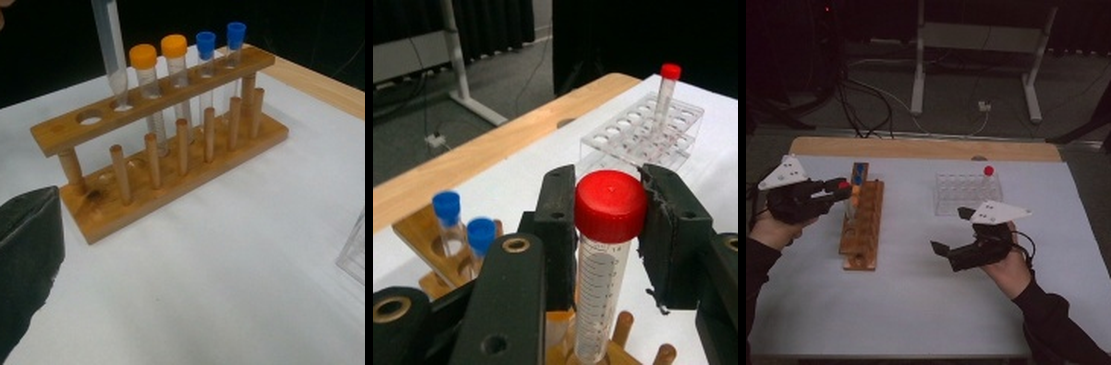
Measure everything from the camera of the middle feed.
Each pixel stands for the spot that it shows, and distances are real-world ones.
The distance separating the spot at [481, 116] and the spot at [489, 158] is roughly 1378 mm.
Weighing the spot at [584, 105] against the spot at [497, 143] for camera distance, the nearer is the spot at [497, 143].
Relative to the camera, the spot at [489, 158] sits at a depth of 484 mm.
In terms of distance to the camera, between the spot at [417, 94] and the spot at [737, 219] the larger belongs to the spot at [417, 94].
